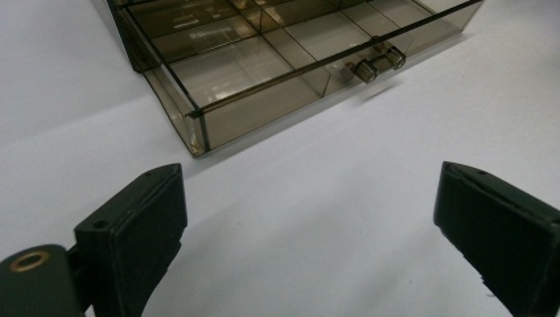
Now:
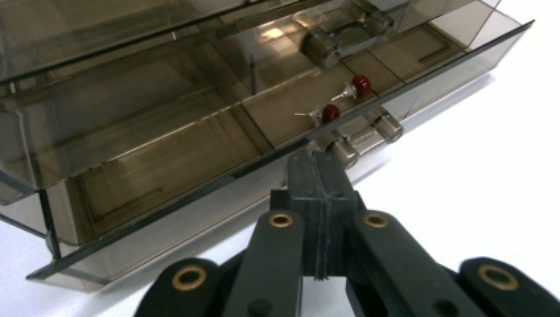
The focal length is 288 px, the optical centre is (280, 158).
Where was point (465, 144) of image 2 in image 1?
hidden
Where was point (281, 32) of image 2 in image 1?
out of view
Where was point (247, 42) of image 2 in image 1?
out of view
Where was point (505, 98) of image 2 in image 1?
hidden
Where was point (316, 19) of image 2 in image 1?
out of view
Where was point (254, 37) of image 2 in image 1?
out of view
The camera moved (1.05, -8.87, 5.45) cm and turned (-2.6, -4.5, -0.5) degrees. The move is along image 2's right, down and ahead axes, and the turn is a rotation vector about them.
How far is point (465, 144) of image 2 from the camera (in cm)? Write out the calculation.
In image 1: hidden, so can't triangulate
Depth ≈ 14.6 cm
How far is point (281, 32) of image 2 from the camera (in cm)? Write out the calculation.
In image 1: out of view, so can't triangulate
Depth ≈ 8.9 cm
